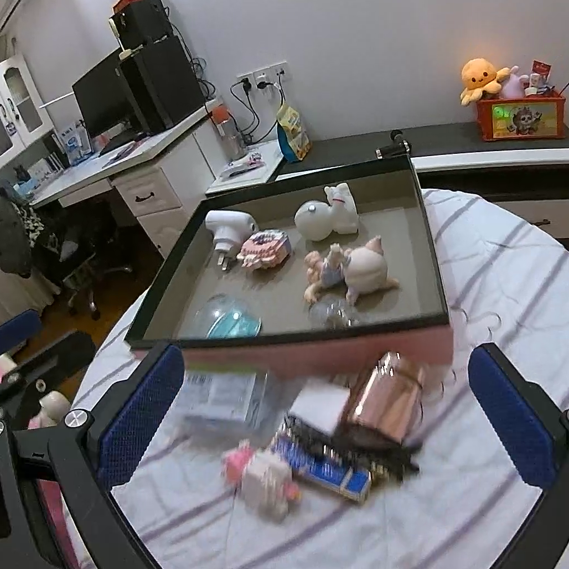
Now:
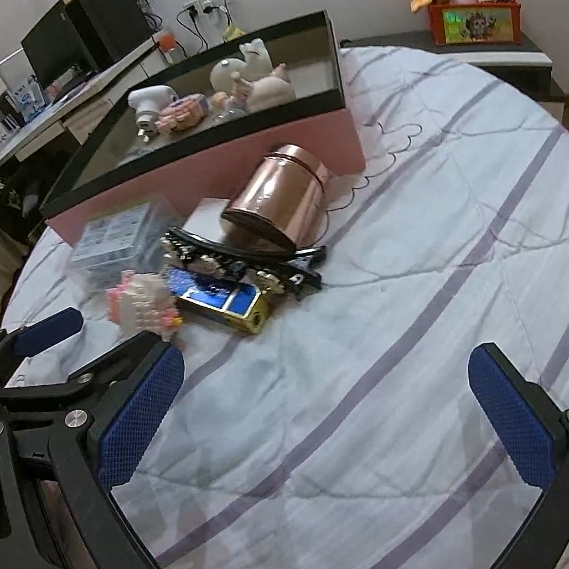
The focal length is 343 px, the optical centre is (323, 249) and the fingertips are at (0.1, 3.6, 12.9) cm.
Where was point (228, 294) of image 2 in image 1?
[343, 475]
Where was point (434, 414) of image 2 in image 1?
[488, 562]
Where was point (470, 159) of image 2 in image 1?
[539, 359]
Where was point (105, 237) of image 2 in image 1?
[211, 397]
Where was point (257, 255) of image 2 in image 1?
[368, 448]
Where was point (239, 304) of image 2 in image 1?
[354, 485]
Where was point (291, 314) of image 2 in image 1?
[393, 493]
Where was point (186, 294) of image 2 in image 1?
[302, 469]
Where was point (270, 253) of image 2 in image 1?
[379, 448]
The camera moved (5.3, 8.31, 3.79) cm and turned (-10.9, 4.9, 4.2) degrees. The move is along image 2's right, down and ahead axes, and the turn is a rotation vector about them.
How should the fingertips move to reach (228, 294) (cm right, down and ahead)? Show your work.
Match in image 1: (343, 475)
Lens distortion: too large to triangulate
Depth by eye ≈ 16.7 cm
Right of the camera ≈ -4.8 cm
Down from the camera ≈ 2.2 cm
From the fingertips = (right, down, depth) - fingertips = (-4.8, 2.2, 16.7) - (0.1, 3.6, 12.9) = (-4.9, -1.4, 3.8) cm
If I closed now, would that point be between the fingertips? no
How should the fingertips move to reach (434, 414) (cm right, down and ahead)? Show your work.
Match in image 1: (488, 562)
Lens distortion: too large to triangulate
Depth by eye ≈ 11.6 cm
Right of the camera ≈ 4.3 cm
Down from the camera ≈ 6.4 cm
From the fingertips = (right, down, depth) - fingertips = (4.3, 6.4, 11.6) - (0.1, 3.6, 12.9) = (4.2, 2.8, -1.3) cm
If I closed now, would that point be between the fingertips? no
